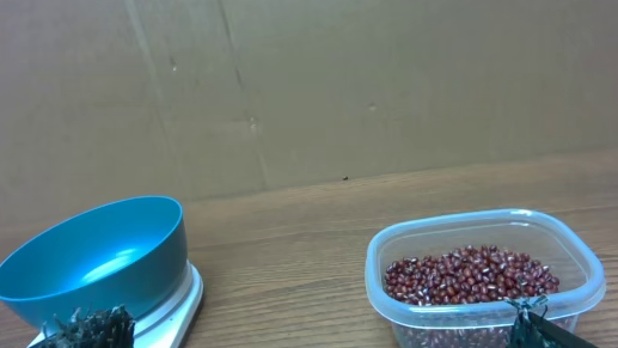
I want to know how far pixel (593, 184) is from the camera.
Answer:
Approximately 47.0 cm.
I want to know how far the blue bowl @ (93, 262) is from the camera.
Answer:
Approximately 43.3 cm.
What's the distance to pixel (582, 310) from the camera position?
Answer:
Approximately 22.7 cm.
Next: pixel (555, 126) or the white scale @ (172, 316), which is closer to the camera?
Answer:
The white scale @ (172, 316).
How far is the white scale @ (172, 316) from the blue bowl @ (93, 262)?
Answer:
Approximately 13.3 cm.
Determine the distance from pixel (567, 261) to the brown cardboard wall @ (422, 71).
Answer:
Approximately 35.2 cm.
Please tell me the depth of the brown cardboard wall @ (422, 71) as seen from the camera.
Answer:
Approximately 55.8 cm.
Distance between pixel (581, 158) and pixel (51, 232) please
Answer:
Approximately 67.8 cm.
